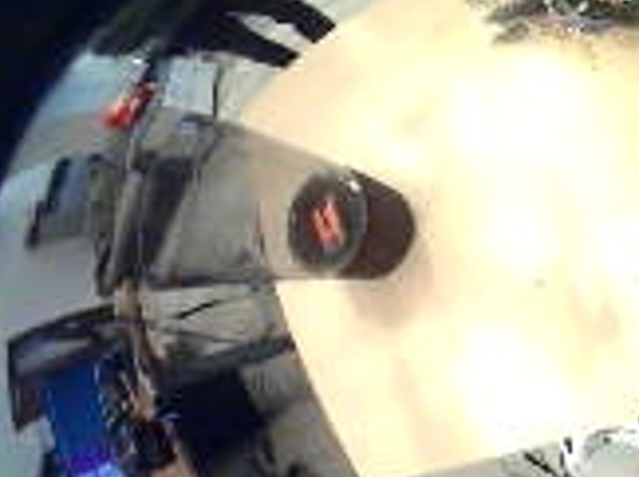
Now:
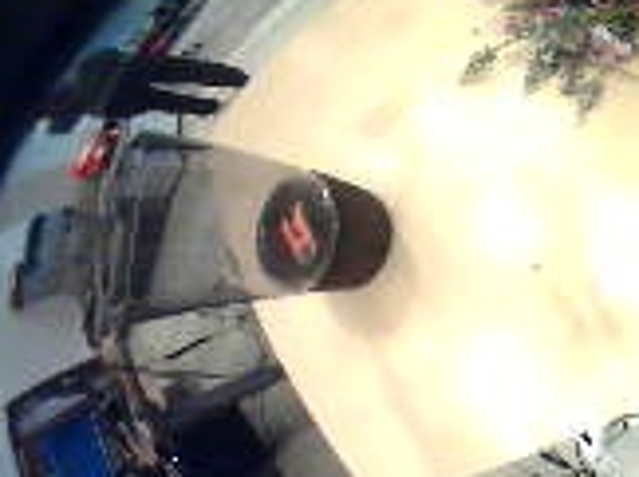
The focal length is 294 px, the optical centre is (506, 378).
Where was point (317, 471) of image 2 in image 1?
[308, 445]
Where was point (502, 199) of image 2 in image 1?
[519, 215]
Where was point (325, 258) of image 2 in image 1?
[351, 249]
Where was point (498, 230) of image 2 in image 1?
[511, 244]
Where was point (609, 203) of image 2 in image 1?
[616, 231]
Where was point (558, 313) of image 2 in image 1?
[555, 327]
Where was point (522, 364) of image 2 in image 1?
[517, 369]
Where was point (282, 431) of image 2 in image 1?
[278, 402]
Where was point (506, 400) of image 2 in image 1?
[499, 400]
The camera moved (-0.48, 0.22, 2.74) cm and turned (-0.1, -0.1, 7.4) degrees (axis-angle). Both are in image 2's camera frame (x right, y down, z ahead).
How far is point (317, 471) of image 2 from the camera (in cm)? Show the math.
In image 1: (308, 445)
Lens distortion: too large to triangulate
Depth: about 139.9 cm
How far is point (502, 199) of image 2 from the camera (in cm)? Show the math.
In image 1: (519, 215)
Lens distortion: too large to triangulate
Depth: about 26.6 cm
